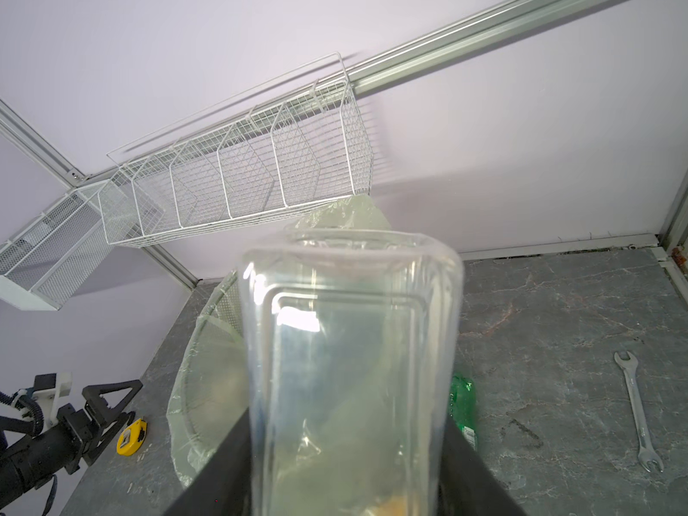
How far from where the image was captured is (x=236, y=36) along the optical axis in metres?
0.421

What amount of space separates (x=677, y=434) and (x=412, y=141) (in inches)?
19.49

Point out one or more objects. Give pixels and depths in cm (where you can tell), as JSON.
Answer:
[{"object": "clear plastic bottle", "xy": [349, 349]}, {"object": "wrench", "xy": [637, 411], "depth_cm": 37.5}]

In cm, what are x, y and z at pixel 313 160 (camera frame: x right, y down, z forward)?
(-5.7, -17.4, 54.4)

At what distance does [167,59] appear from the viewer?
46.7 centimetres

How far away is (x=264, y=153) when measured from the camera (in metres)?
0.555

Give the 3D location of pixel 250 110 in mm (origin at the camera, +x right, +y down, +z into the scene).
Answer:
(-160, -238, 490)

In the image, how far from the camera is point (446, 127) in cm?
46.5

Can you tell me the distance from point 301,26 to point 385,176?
25.9cm

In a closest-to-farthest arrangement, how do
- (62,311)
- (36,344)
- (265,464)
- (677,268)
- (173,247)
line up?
(265,464), (677,268), (36,344), (62,311), (173,247)

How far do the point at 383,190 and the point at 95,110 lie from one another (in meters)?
0.595

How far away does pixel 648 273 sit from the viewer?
0.468m

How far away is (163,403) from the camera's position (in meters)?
0.691

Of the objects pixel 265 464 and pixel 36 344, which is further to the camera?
pixel 36 344

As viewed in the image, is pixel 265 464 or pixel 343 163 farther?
pixel 343 163

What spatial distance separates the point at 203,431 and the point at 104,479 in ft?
1.932

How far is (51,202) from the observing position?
682mm

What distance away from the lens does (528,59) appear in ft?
1.246
